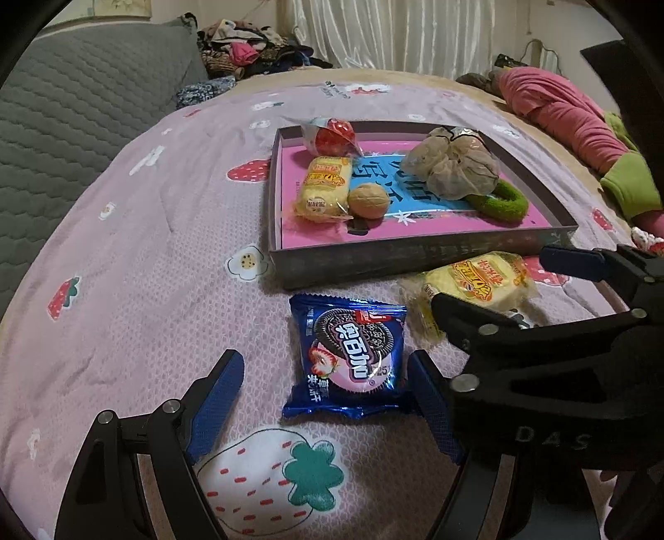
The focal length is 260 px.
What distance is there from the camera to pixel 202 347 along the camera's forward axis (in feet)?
0.454

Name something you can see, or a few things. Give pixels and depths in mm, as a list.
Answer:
- pink strawberry-print bedspread (137, 266): 180 mm
- blue foil cookie packet (348, 359): 114 mm

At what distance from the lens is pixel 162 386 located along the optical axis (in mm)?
119

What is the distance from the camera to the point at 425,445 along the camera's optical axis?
102 millimetres

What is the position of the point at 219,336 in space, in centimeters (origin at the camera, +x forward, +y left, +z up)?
(14.4, 6.6, -3.2)

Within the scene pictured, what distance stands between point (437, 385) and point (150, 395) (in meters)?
0.152

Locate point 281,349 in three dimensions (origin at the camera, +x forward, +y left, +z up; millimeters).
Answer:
(141, 27, -37)

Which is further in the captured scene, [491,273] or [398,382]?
[491,273]

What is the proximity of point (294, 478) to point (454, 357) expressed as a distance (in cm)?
11.0

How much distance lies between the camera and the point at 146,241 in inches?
7.87

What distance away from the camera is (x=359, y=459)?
0.100 m

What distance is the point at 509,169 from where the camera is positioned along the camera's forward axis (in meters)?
0.257

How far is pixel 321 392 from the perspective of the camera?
109 millimetres

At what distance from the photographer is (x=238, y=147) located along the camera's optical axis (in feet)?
1.023

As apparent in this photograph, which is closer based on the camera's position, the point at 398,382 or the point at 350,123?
the point at 398,382

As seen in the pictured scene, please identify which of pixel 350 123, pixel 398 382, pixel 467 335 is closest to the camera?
pixel 467 335

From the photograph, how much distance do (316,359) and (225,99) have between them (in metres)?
0.782

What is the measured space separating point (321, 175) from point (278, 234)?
67 mm
